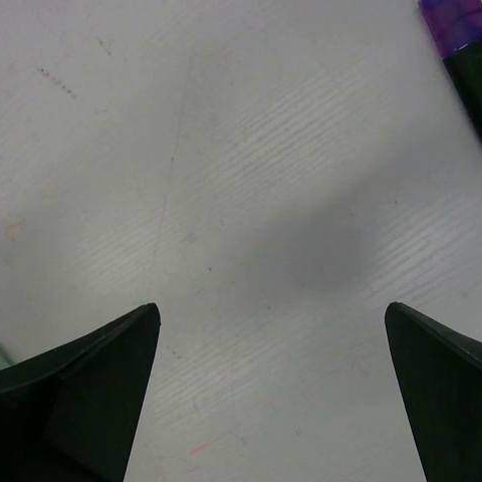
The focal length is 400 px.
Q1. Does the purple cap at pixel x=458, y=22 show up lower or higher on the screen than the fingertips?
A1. higher

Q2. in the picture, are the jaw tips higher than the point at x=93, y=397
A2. yep

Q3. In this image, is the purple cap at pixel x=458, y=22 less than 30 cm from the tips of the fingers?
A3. yep

